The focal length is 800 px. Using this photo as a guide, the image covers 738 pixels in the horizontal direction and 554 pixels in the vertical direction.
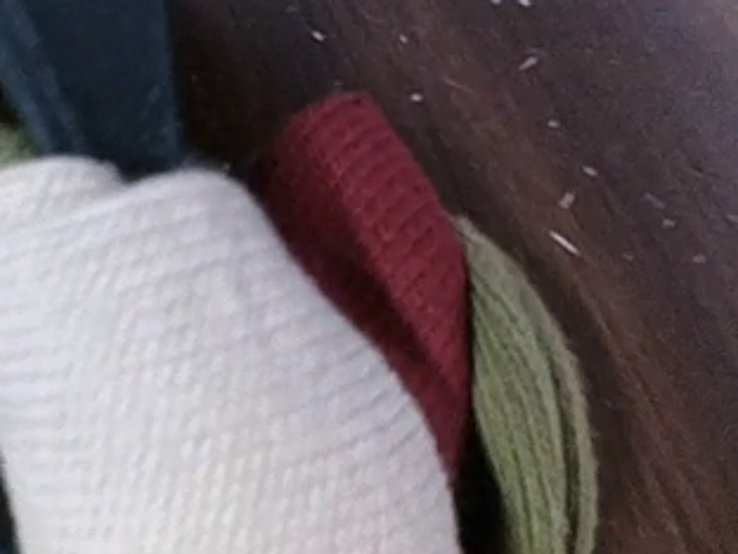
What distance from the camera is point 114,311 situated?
0.194 ft

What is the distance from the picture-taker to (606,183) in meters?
0.125

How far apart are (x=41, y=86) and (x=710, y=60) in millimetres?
116

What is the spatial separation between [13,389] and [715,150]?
115 mm

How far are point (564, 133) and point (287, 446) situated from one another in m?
0.084

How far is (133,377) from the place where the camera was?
2.30 inches

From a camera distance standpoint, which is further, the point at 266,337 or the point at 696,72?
the point at 696,72

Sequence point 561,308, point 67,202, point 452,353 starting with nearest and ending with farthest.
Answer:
point 67,202
point 452,353
point 561,308

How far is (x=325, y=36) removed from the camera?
0.132m

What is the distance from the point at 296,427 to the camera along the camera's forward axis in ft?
0.205

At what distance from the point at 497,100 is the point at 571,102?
0.041 feet

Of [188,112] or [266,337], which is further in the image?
[188,112]

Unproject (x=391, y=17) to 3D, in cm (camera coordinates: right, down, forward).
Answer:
(0.4, -4.4, 13.3)

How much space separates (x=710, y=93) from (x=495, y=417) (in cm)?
7.7

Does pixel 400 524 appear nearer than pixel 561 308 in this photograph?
Yes

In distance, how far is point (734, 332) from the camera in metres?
0.119

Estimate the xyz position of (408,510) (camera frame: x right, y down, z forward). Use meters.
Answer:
(0.004, 0.020, 0.067)

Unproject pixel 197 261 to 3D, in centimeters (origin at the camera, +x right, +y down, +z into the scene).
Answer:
(-1.3, -0.1, 6.2)

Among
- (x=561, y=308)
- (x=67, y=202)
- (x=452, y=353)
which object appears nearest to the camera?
(x=67, y=202)

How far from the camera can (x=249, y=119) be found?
12.8cm

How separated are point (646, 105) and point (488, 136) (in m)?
0.029

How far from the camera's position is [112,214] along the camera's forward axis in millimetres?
60

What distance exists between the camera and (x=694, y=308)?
12.0 centimetres
